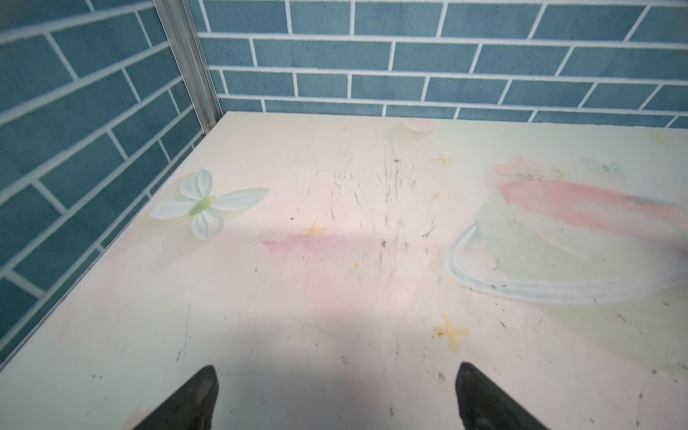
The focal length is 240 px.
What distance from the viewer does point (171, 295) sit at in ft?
0.62

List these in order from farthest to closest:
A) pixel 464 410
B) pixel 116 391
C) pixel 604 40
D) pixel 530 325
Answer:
pixel 604 40
pixel 530 325
pixel 116 391
pixel 464 410

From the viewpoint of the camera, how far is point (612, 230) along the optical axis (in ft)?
0.76

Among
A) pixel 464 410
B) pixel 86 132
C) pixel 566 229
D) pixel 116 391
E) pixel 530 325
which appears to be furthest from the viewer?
pixel 86 132

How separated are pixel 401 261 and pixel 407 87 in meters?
0.32

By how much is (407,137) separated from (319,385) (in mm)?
319

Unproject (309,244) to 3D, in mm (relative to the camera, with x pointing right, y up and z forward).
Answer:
(-23, -8, 222)

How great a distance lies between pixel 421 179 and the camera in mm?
286

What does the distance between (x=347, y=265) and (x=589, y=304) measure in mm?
187

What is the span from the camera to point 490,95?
1.294 feet

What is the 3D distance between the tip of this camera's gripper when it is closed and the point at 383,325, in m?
0.09

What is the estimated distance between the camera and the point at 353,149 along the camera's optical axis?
32.9 centimetres

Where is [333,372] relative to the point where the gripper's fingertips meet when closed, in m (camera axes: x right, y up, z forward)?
(0.000, -0.030, 0.059)

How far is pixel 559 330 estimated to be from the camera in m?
0.17

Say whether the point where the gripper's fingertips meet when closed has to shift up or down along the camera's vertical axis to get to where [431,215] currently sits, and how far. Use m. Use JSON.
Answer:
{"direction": "up", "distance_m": 0.069}

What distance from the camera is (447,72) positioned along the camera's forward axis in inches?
14.87

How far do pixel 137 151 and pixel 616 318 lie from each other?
20.15 inches

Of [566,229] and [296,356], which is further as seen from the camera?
[566,229]

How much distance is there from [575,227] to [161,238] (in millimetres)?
399

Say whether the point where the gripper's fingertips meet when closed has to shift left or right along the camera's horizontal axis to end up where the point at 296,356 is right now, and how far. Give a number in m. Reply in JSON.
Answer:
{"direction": "left", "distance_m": 0.024}

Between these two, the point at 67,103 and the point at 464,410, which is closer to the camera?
the point at 464,410

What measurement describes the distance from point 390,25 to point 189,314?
1.374 ft

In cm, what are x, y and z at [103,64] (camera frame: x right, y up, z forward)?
(-25.5, 17.7, 26.7)

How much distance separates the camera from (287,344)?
0.16 meters

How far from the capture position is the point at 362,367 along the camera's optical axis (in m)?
0.15

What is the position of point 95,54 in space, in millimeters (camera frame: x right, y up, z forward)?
(-255, 182, 259)
